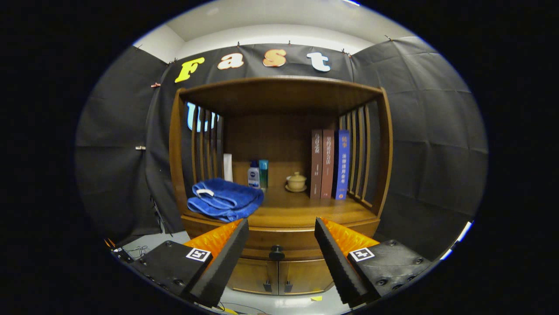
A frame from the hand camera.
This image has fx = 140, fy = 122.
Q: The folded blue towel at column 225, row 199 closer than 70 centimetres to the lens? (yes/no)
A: yes
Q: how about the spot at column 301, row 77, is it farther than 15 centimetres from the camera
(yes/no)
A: yes
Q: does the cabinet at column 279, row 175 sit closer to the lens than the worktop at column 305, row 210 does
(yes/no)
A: no
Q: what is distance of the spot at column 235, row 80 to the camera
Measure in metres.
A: Estimated at 0.26 metres.
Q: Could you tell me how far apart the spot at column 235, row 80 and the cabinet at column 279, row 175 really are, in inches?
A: Somewhere around 19 inches.
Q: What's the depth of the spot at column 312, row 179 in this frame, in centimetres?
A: 47 centimetres, roughly.
